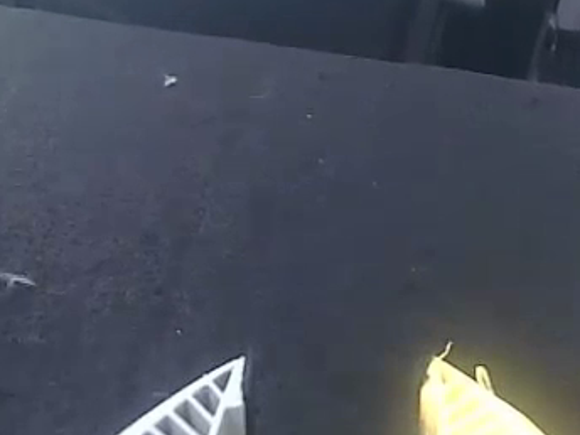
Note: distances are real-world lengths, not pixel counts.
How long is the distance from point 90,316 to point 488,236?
152mm

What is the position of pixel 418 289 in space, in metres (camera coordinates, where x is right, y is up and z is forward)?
(0.046, -0.026, 0.272)

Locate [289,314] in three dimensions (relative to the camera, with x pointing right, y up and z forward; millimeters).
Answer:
(0, -33, 259)

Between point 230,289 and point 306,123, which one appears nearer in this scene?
point 230,289

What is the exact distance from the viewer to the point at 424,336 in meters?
0.255

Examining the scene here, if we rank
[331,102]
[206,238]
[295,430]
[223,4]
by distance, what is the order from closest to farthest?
[295,430] < [206,238] < [331,102] < [223,4]

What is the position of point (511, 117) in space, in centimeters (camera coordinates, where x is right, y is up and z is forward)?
(10.9, 4.9, 37.3)

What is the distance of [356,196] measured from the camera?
1.034 ft

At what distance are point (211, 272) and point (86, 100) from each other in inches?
5.17

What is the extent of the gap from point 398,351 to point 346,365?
1.9 cm

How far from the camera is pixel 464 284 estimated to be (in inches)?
10.88

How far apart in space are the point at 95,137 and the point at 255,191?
3.04 inches

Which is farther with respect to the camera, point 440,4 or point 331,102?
point 440,4

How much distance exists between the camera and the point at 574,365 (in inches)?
9.82

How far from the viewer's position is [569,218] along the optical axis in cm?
31.2

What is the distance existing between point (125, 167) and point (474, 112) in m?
0.169

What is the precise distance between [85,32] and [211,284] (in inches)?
8.06

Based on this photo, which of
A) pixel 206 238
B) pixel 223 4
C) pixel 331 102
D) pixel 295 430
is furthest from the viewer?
pixel 223 4

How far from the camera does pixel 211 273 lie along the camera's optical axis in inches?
10.76

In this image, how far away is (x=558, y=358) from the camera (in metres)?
0.251

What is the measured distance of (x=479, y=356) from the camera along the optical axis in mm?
250

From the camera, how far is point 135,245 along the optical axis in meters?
0.284

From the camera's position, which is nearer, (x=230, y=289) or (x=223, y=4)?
(x=230, y=289)
